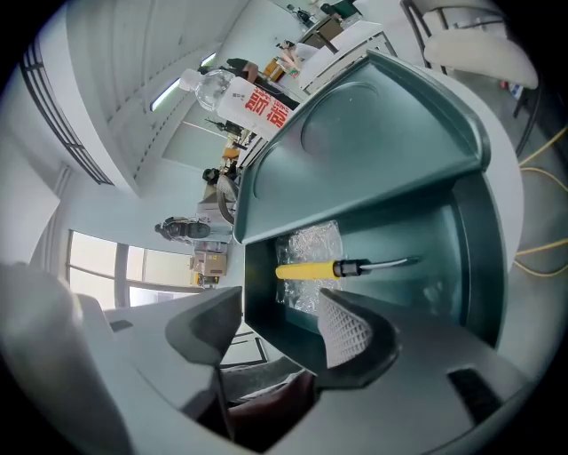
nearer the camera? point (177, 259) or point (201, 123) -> Point (177, 259)
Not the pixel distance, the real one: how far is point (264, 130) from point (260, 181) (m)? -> 0.08 m
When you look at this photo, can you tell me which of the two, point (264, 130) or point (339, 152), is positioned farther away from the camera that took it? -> Point (264, 130)
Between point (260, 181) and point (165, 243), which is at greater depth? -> Point (165, 243)
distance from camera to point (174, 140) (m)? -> 3.02 m
